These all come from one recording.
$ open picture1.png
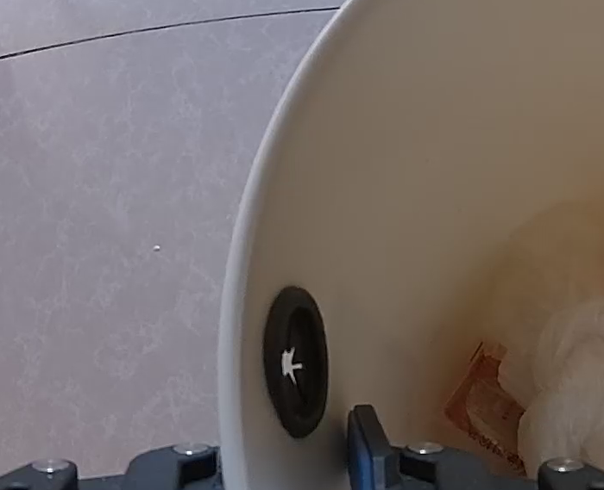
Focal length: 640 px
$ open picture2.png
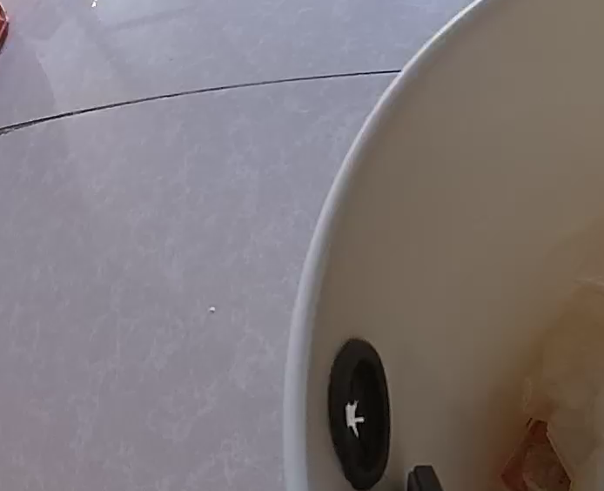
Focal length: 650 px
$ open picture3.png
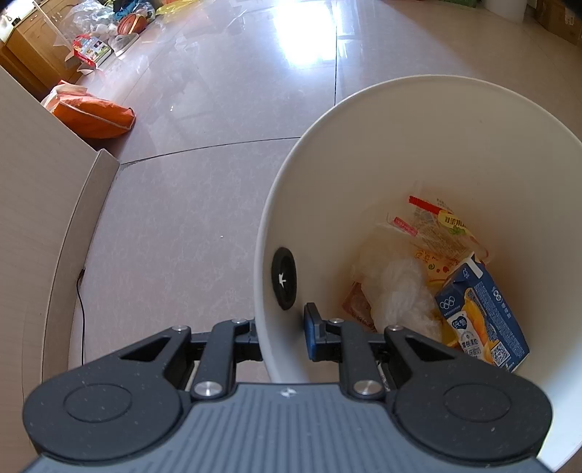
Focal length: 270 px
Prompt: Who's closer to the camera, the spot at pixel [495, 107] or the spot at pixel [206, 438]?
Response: The spot at pixel [206, 438]

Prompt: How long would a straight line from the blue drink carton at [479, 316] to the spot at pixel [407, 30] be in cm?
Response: ~79.7 cm

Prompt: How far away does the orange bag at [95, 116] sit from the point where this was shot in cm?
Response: ~53.8 cm

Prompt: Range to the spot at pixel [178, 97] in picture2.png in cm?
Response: ~57.4 cm

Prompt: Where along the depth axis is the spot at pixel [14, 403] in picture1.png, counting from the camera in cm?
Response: ~43.7 cm

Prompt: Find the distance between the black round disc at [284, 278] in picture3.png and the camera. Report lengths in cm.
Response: ~13.0 cm

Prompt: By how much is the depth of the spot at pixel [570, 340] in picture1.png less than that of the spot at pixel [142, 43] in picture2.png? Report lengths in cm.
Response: 40.8 cm

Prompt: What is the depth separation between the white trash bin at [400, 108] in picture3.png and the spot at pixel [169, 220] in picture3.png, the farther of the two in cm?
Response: ~34.0 cm

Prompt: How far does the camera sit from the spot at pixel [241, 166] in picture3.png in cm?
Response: ~49.3 cm

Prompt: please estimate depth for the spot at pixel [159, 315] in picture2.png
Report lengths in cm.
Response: ~47.0 cm

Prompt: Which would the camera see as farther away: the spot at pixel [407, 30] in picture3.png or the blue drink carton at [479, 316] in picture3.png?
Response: The spot at pixel [407, 30] in picture3.png

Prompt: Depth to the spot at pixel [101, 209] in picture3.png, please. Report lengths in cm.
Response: ~58.2 cm

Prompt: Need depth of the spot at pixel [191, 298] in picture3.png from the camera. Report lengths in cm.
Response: ~42.2 cm

